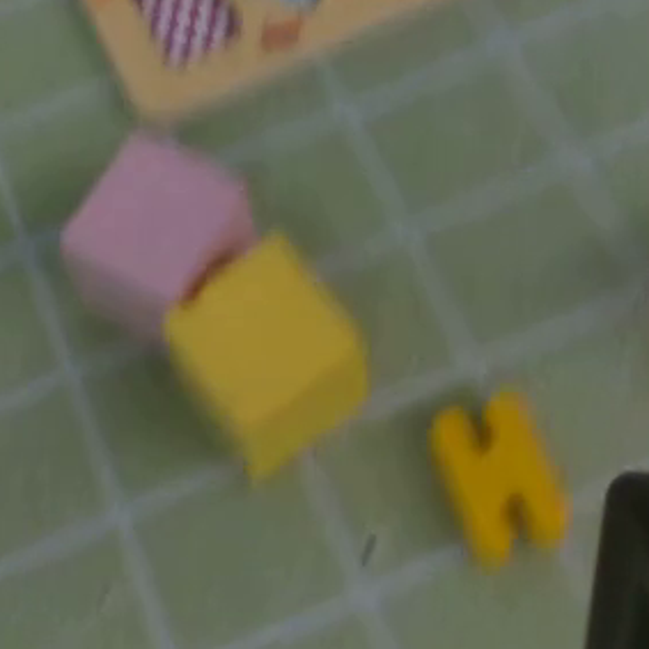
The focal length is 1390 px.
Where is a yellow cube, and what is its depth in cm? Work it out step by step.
Location: (264, 345)
Opposite edges: (214, 276), (324, 431)
Size in the image = √((324 − 214)² + (431 − 276)²) = 190 px
True size ≈ 5.0 cm
Depth = focal length × true size / size in the image = 1390 × 5.0 / 190 = 36.6 cm
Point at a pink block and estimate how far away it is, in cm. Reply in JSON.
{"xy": [166, 214], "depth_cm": 36.1}
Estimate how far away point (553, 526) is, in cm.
33.1
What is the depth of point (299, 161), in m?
0.408
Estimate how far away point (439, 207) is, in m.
0.393
